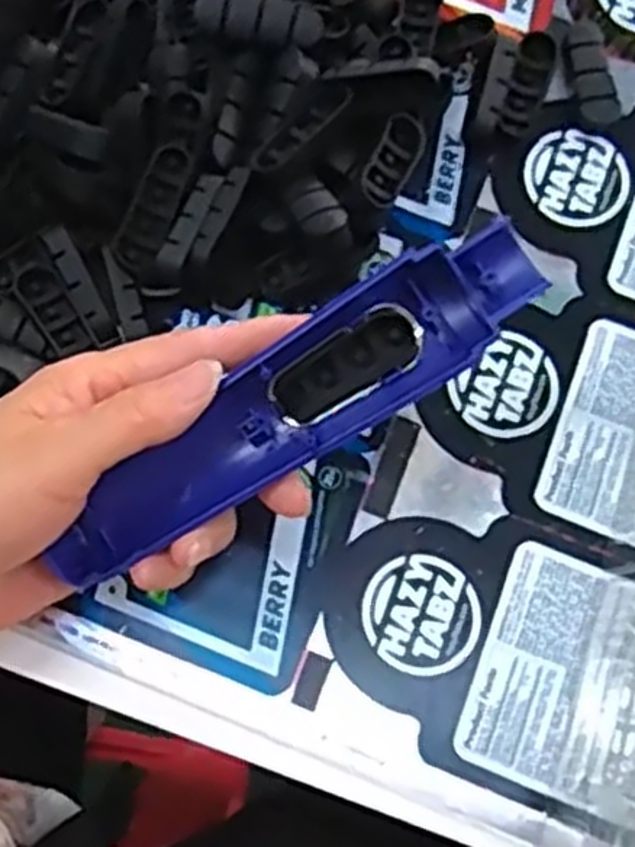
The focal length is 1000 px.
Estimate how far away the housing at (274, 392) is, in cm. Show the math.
Edge pixels: (43, 557), (526, 253)
True span ≈ 17.9 cm
Span in the image = √((526 − 43)² + (557 − 253)²) = 571 px
Depth = focal length × true span ÷ span in the image = 1000 × 17.9 ÷ 571 = 31.3 cm
